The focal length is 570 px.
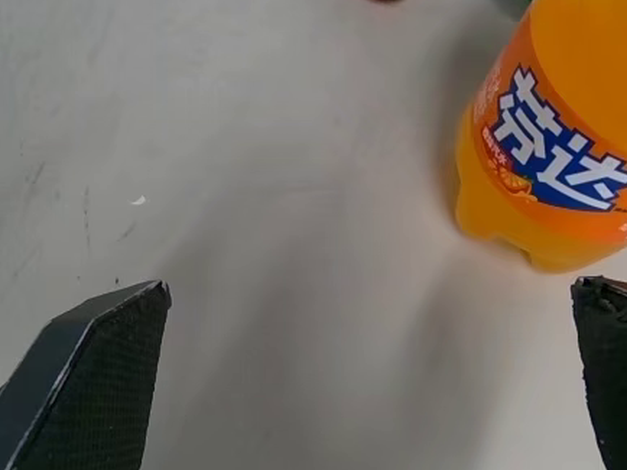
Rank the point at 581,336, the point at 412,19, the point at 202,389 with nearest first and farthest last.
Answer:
1. the point at 581,336
2. the point at 202,389
3. the point at 412,19

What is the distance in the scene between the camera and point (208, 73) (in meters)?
0.18

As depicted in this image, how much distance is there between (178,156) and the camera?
171mm

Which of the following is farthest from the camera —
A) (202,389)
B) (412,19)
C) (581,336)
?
(412,19)

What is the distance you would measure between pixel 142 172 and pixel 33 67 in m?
0.05

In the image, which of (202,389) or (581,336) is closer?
(581,336)

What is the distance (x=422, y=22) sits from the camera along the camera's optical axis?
8.11 inches

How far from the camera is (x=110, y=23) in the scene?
0.618 feet

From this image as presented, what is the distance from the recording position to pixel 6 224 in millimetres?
155

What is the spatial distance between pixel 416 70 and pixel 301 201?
6.6 cm

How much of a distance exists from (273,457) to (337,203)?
0.07 metres

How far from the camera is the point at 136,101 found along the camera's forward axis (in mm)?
177

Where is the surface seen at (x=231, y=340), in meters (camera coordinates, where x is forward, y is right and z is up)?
(0.150, -0.021, -0.028)

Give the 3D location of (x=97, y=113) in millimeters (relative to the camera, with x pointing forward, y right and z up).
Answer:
(173, -65, 37)

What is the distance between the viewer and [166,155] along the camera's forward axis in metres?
0.17

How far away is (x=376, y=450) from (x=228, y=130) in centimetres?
10.2

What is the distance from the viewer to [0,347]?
0.461ft

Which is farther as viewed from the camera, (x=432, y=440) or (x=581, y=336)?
(x=432, y=440)

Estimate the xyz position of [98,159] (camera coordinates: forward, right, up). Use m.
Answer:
(0.167, -0.062, 0.022)

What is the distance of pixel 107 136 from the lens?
0.17 m

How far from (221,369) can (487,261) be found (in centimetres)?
8.4

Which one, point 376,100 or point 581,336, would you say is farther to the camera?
point 376,100

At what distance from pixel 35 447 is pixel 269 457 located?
0.09 meters
